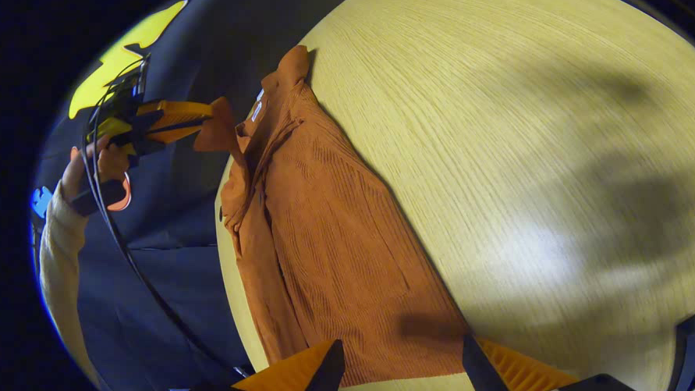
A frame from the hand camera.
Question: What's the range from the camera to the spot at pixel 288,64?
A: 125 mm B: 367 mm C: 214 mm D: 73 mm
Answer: B

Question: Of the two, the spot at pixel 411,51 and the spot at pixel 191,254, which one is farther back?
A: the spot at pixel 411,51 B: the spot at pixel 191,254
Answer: B

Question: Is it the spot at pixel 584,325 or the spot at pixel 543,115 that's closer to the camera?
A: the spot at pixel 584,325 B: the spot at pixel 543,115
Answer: A

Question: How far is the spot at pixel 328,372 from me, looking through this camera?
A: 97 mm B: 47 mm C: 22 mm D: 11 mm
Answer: A

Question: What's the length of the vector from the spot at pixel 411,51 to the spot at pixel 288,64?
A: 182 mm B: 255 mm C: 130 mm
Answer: B

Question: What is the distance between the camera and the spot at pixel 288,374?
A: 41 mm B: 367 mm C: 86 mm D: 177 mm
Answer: C

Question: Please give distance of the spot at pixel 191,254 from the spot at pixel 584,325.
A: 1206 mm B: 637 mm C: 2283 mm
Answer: A

